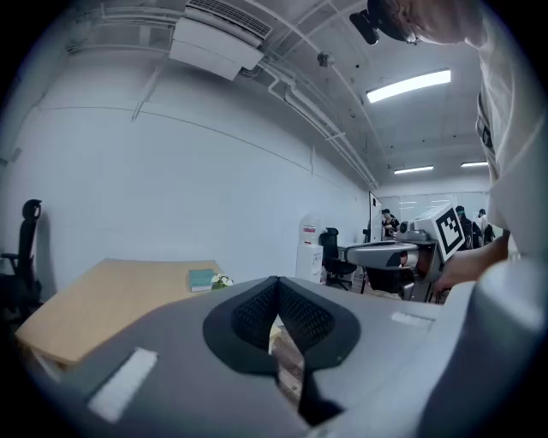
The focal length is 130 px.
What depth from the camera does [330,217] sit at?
2575 millimetres

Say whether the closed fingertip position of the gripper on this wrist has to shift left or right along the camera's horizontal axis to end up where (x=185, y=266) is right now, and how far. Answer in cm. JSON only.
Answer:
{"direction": "left", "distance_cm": 71.3}

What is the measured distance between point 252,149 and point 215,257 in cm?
129.7

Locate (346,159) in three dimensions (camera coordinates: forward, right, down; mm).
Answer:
(2571, 1631, -1281)

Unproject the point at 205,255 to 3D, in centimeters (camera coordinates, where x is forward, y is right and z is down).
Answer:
(113.4, -66.3, 37.9)

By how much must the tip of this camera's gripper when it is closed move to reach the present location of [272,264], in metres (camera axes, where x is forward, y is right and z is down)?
(1.534, -0.025, 0.589)

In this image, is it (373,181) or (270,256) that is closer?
(270,256)

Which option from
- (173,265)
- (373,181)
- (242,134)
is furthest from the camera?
(373,181)

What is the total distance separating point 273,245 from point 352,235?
2.902 metres

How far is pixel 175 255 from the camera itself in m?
0.964

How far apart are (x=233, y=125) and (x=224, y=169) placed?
1.918 ft

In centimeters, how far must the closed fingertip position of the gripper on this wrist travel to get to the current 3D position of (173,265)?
113.3

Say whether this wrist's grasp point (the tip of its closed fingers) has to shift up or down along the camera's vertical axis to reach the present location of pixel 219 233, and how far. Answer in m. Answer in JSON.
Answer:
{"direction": "down", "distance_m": 0.117}

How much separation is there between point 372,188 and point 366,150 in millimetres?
1795

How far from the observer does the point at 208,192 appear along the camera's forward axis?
46.02 inches

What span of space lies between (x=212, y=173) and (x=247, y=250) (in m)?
0.908

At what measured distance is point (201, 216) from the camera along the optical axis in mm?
1129

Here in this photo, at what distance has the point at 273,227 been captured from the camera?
5.449 feet

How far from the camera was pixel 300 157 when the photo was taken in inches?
79.80

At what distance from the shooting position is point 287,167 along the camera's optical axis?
1.824 metres

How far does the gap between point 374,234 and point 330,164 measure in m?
1.765

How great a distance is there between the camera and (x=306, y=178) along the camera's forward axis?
209.8 centimetres

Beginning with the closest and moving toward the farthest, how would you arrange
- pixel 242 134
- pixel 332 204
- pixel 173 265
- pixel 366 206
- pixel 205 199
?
pixel 173 265 < pixel 205 199 < pixel 242 134 < pixel 332 204 < pixel 366 206

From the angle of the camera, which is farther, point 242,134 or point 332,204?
point 332,204

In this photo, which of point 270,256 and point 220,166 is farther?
point 270,256

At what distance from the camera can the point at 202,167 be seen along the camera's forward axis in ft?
3.688

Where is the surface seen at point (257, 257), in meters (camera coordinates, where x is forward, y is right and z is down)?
(1.500, -0.200, 0.501)
